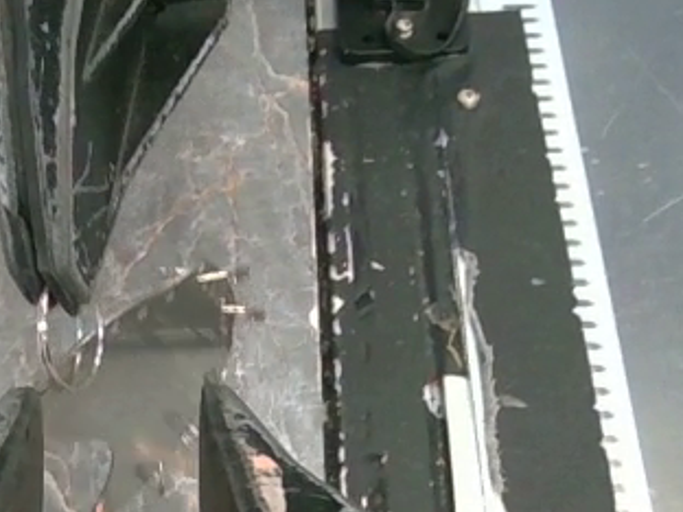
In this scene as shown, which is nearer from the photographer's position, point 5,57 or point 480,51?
point 5,57

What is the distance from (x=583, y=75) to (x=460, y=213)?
0.11 meters

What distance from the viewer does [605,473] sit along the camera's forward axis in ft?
1.42

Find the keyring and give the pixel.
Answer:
(68, 346)

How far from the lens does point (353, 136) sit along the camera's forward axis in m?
0.51

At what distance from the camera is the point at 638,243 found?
0.49 m

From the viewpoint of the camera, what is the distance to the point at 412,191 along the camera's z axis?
49.7 centimetres

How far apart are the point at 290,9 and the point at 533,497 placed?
0.30 metres

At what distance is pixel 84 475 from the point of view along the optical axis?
41.0 cm

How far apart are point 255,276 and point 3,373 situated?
13.1 centimetres

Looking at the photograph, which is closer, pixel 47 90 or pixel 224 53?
pixel 47 90

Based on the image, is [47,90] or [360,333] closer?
[47,90]

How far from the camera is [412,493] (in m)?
0.42

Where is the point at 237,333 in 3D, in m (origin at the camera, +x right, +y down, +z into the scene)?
(-0.050, 0.037, 0.451)

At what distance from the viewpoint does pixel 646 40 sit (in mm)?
556

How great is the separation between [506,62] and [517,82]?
0.57 inches

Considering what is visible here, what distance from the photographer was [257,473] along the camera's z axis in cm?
10.7

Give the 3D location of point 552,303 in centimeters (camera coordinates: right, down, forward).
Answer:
(9.4, 2.2, 47.0)
